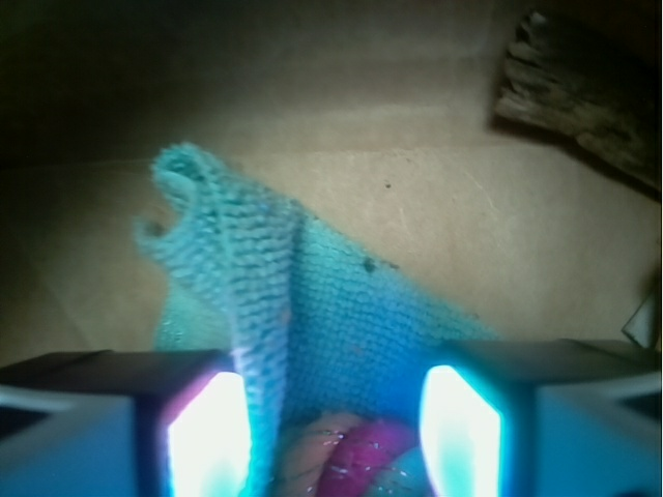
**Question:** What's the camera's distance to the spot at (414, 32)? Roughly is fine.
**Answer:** ~3 inches

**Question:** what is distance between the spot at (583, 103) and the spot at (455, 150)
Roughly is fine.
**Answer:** ~1 inch

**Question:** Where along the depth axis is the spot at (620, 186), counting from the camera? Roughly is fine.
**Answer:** ~3 inches

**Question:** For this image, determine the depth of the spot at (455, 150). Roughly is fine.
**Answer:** ~3 inches

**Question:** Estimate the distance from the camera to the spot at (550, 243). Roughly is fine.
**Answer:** ~3 inches

